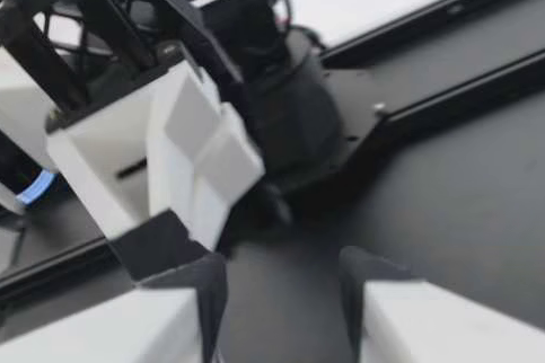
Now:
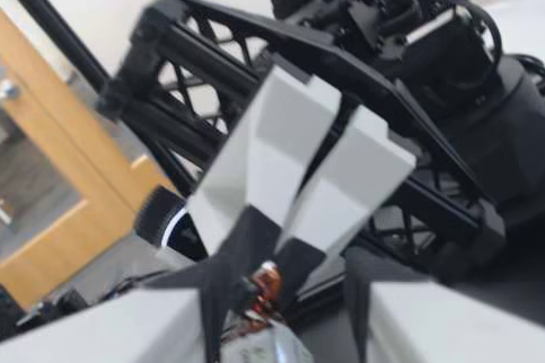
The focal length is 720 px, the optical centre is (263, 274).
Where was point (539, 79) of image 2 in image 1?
[319, 51]
